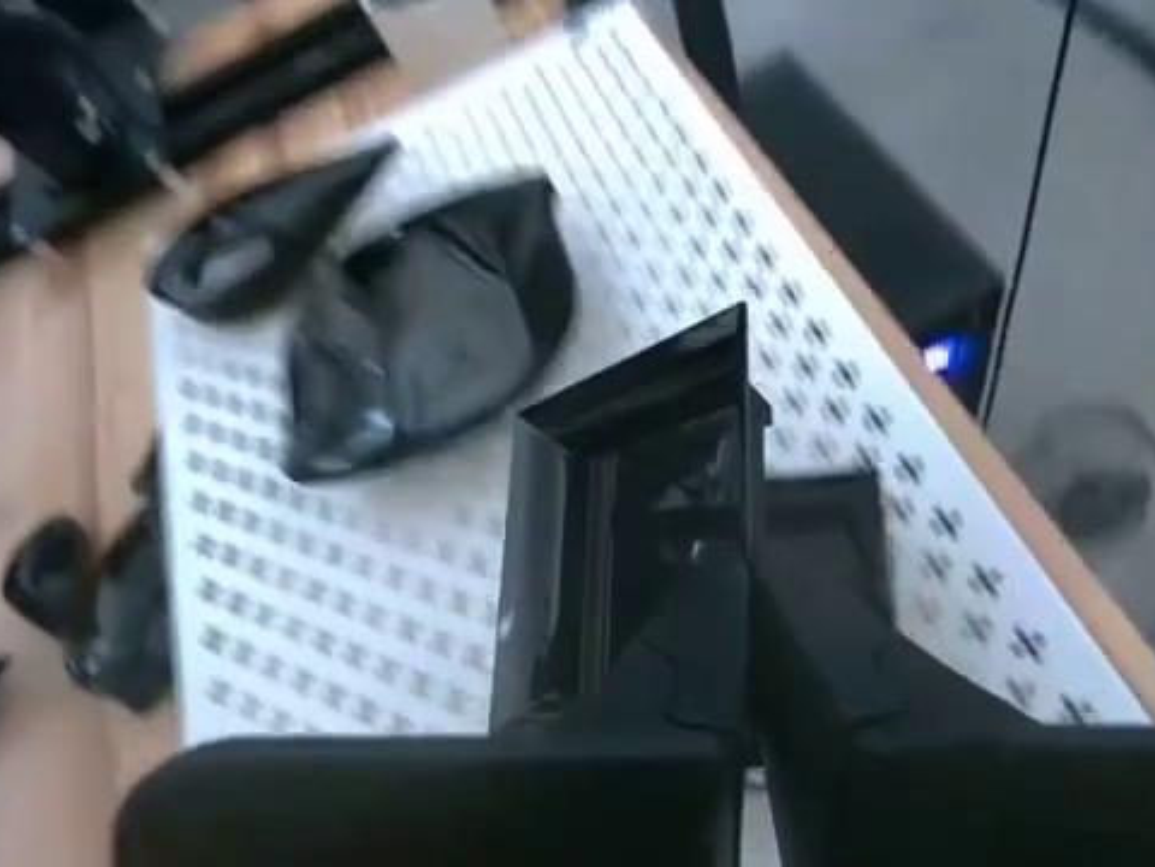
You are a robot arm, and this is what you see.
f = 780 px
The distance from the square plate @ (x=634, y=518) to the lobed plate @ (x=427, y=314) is 11.4 centimetres.
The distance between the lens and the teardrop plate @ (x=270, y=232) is 26.4 centimetres.
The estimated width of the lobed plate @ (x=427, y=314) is 8.8 centimetres.
